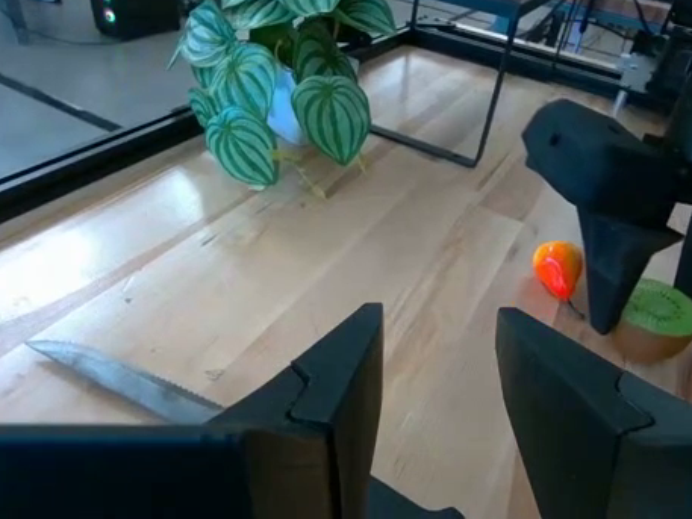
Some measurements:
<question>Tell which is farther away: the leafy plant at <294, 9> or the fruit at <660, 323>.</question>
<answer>The leafy plant</answer>
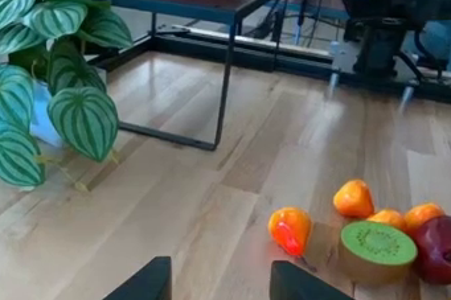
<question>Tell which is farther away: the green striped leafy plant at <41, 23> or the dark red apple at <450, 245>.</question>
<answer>The green striped leafy plant</answer>
